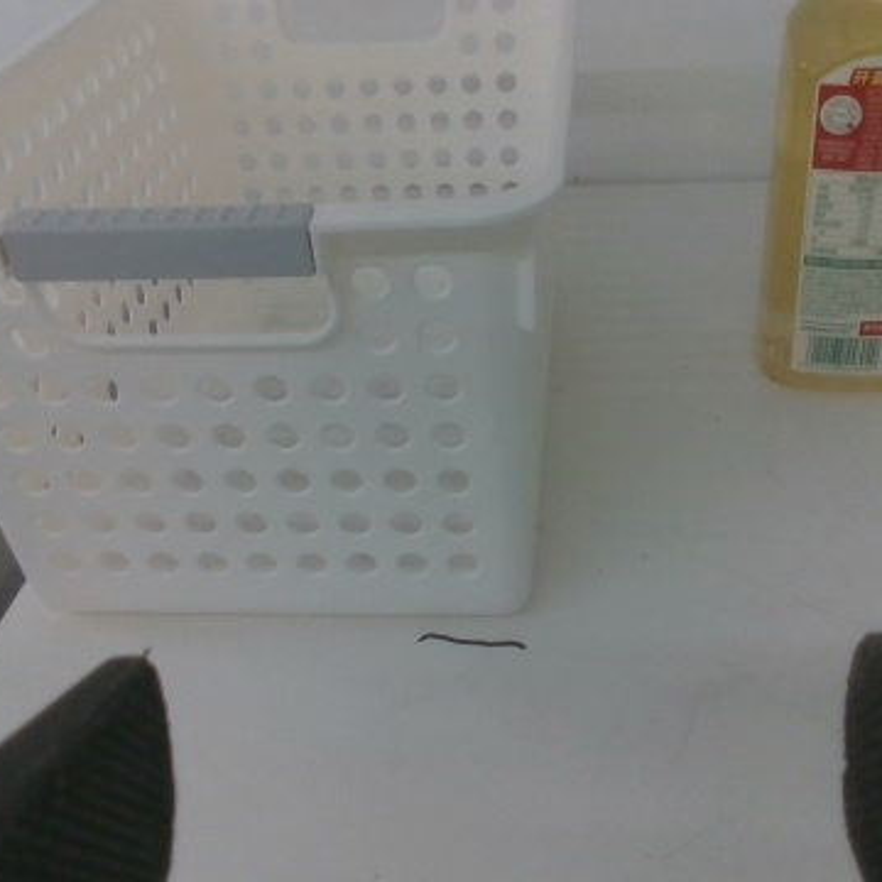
How far does the camera sit from the dustbin (cm)? Format: JSON

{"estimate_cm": 28.6}

Side offset from my fingertips to the dustbin (cm)? Format: JSON Use signs: + is right.

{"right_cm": -6.9}

How far ahead of the fingertips is the juice bottle, measured along the gripper's pointing direction (cm)? Format: JSON

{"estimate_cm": 27.3}

For alignment with the juice bottle, how much vertical motion in the tool frame does the gripper need (cm)? Format: JSON Positive means up.

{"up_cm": 1.5}

to reach the juice bottle do the jaws go right? Format: JSON

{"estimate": true}

